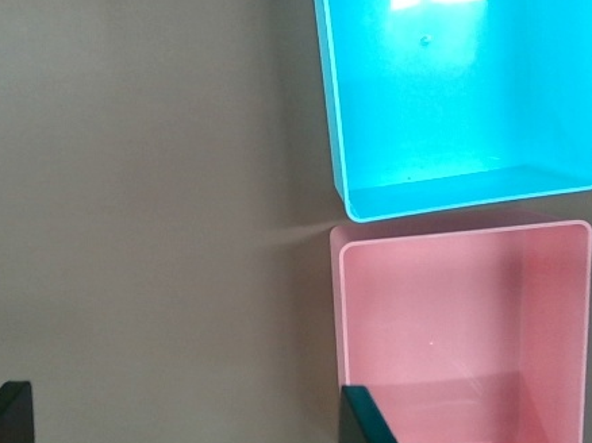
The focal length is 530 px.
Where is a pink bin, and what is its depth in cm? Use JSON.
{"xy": [461, 308], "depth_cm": 60.9}
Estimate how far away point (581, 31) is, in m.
0.472
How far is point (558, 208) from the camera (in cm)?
58.5
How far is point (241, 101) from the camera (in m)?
0.566
